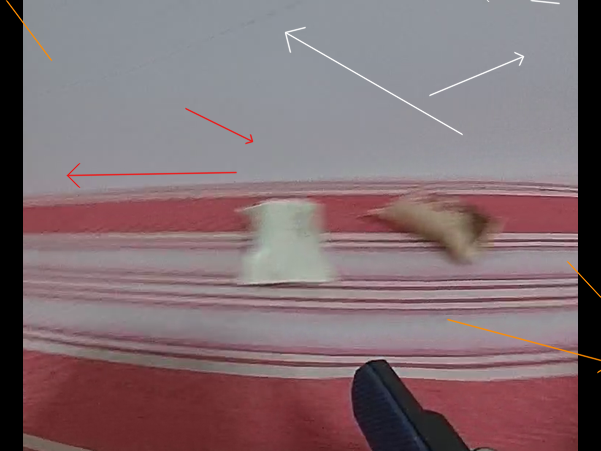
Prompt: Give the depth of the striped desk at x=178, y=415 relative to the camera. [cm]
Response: 17.4

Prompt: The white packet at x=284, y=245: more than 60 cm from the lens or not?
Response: No.

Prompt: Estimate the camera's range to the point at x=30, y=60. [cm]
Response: 31.2

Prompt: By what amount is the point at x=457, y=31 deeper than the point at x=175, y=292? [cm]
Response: 4.7

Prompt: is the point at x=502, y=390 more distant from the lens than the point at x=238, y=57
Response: No.

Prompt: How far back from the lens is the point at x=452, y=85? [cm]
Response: 31.5

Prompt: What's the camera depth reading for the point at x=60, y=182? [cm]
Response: 37.4

